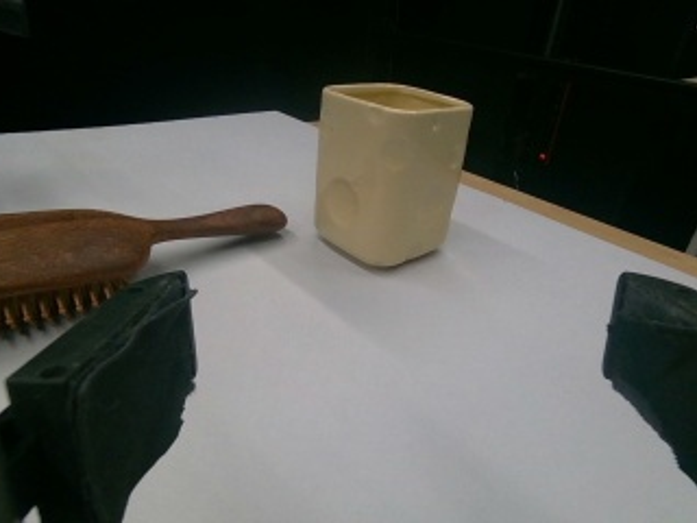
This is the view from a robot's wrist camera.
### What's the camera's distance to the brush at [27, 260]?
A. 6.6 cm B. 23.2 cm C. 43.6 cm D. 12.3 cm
B.

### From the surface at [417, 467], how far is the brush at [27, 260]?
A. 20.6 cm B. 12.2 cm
A.

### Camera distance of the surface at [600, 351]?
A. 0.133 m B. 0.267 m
B.

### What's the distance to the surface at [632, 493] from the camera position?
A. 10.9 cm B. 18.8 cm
B.

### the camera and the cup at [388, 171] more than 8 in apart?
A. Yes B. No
A.

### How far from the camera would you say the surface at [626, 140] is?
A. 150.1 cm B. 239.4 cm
A.

